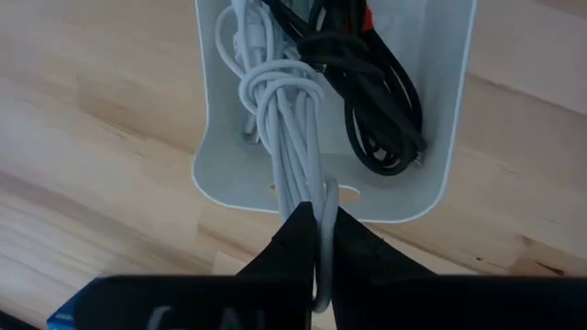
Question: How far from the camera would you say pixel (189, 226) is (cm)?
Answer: 30.0 cm

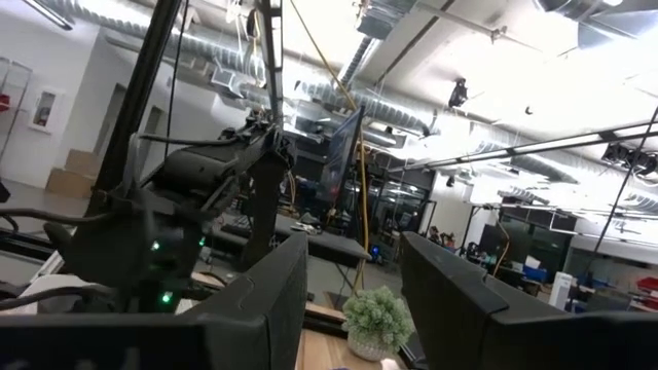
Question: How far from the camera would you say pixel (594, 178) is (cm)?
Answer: 535.1 cm

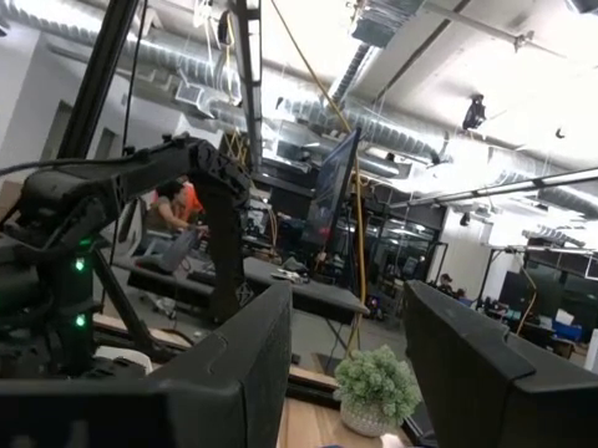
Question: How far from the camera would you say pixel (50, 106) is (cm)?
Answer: 521.1 cm

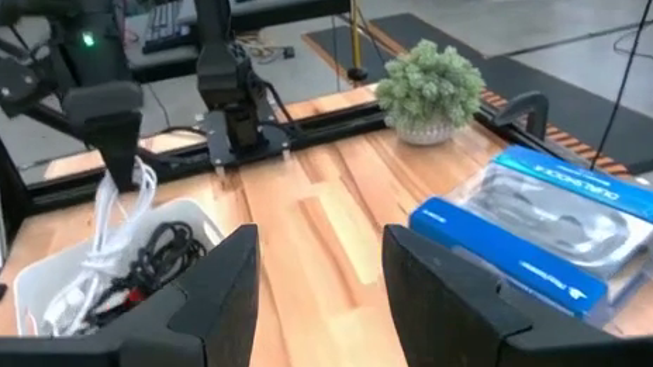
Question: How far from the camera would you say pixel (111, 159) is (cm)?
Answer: 38.8 cm

